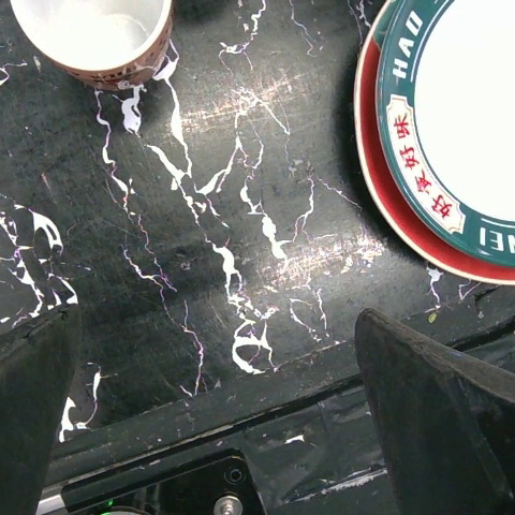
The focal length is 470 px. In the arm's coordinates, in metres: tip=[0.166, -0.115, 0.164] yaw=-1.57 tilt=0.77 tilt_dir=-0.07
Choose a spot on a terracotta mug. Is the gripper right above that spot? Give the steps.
Terracotta mug: pixel (100, 37)
Spot straight below the gripper: (202, 262)
Offset right in the image ~ -0.053 m
Offset up in the image ~ 0.121 m
Image right, in the arm's axes = (cos(yaw), sin(yaw)) = (cos(-1.57), sin(-1.57)) = (0.001, -1.000)
Image up, in the arm's axes = (-sin(yaw), cos(yaw)) = (1.000, 0.001)
Move = offset right * image right + offset up * image up = -0.053 * (0.001, -1.000) + 0.121 * (1.000, 0.001) = (0.121, 0.053) m
Target = tip + move = (0.166, -0.115) + (0.121, 0.053) = (0.287, -0.062) m
Length of the move = sqrt(0.121**2 + 0.053**2) = 0.132 m
Lined up (within 0.02 m)? 0.132 >= 0.02, so no
